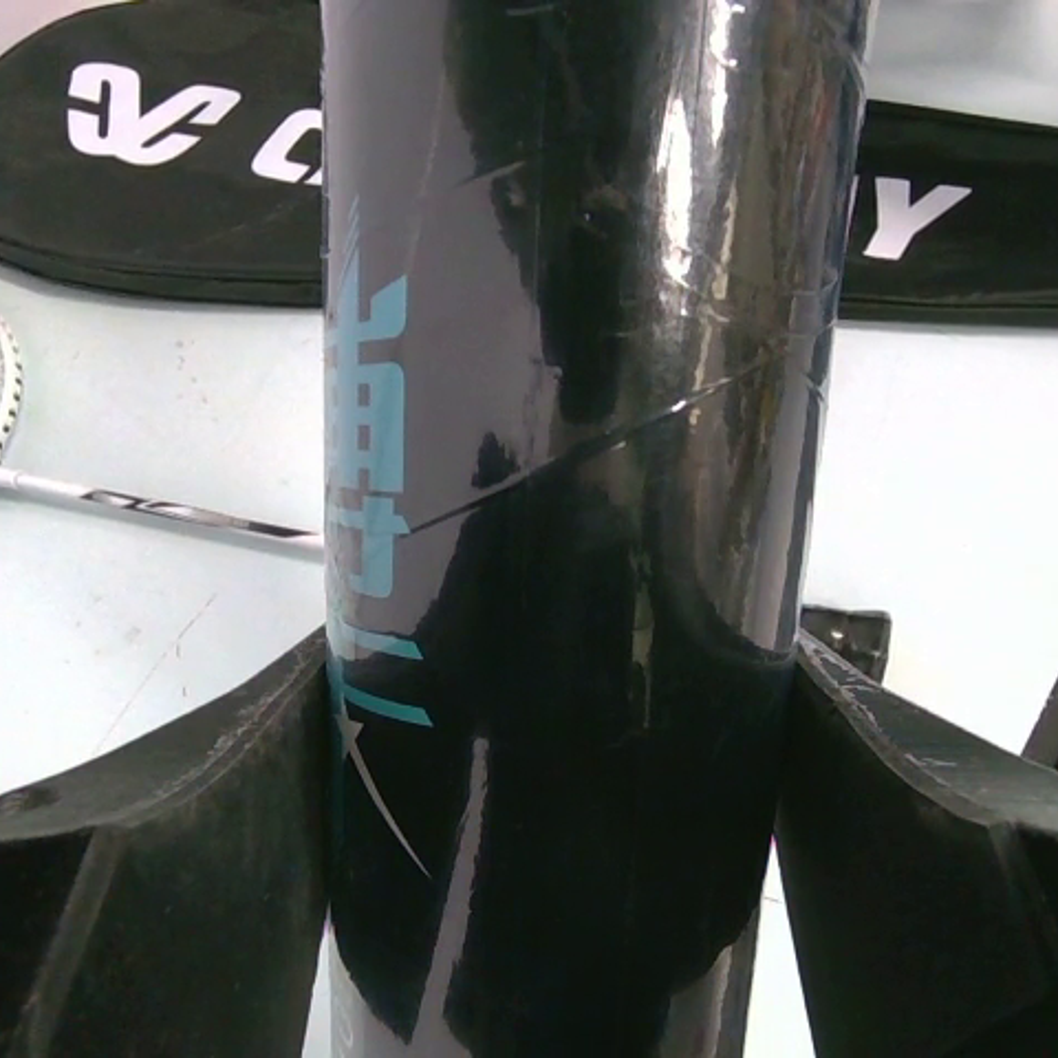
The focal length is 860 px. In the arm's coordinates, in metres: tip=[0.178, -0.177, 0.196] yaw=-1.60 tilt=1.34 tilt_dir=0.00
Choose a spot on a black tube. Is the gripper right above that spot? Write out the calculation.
Black tube: pixel (589, 203)
Where the gripper would land: (563, 637)
Gap right in the image ≈ 0.014 m
Gap up in the image ≈ 0.018 m
Image right, in the arm's axes = (cos(yaw), sin(yaw)) = (cos(-1.60), sin(-1.60)) = (-0.029, -1.000)
Image up, in the arm's axes = (-sin(yaw), cos(yaw)) = (1.000, -0.029)
Move = gap right × image right + gap up × image up = 0.014 × (-0.029, -1.000) + 0.018 × (1.000, -0.029) = (0.018, -0.015) m
New position = tip + move = (0.178, -0.177) + (0.018, -0.015) = (0.196, -0.192) m
Distance to move = √(0.018² + (-0.015)²) = 0.023 m
Lined up (within 0.02 m)? 0.023 ≥ 0.02, so no
